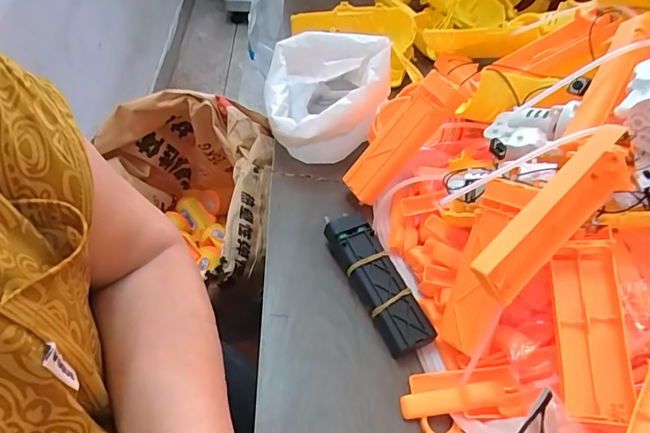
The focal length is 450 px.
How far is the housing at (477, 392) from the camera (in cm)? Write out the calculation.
Edge pixels: (400, 397), (539, 392)
Real size ~ 8.5 cm
Apparent size = sqrt((539 - 400)**2 + (397 - 392)**2) = 139 px
Distance from the camera = focal length * real size / apparent size = 450 * 8.5 / 139 = 27.5 cm
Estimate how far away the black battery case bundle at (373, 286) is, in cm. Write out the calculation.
Edge pixels: (336, 217), (415, 350)
Real size ~ 11.3 cm
Apparent size = sqrt((415 - 336)**2 + (350 - 217)**2) = 155 px
Distance from the camera = focal length * real size / apparent size = 450 * 11.3 / 155 = 32.8 cm
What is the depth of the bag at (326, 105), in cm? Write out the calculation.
Edge pixels: (325, 31), (325, 164)
Real size ~ 12.0 cm
Apparent size = 164 - 31 = 133 px
Distance from the camera = focal length * real size / apparent size = 450 * 12.0 / 133 = 40.6 cm
